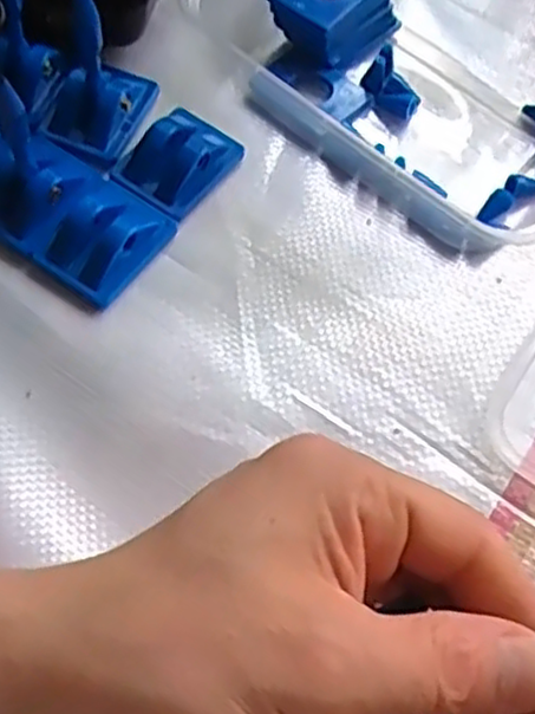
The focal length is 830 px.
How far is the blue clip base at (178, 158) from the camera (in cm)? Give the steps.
Edges: (210, 124), (150, 202)
Actual size ≈ 3.8 cm
Size in the image = √((210 − 150)² + (202 − 124)²) = 98 px
Distance from the camera = focal length × actual size / size in the image = 830 × 3.8 / 98 = 32.2 cm
